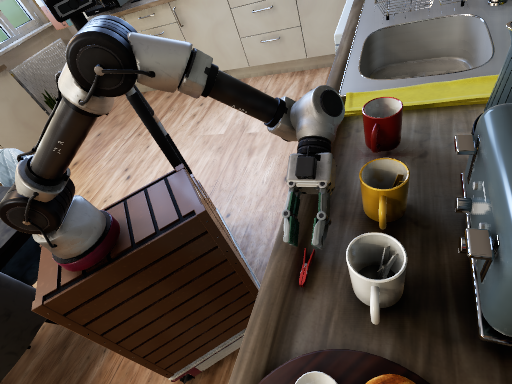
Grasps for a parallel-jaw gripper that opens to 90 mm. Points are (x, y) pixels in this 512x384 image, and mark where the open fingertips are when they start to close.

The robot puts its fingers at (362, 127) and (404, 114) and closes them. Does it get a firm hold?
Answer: Yes

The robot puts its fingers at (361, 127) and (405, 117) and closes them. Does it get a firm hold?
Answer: Yes

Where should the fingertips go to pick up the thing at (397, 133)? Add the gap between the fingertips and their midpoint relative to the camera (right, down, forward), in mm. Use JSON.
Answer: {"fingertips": [[362, 128], [405, 116]], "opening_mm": 90, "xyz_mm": [274, -149, 655]}

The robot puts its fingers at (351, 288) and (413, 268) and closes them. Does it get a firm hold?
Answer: Yes

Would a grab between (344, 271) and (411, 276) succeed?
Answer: Yes

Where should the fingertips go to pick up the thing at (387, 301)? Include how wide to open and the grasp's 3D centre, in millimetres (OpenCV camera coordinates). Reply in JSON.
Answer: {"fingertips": [[351, 285], [410, 262]], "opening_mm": 90, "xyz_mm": [178, 118, 437]}

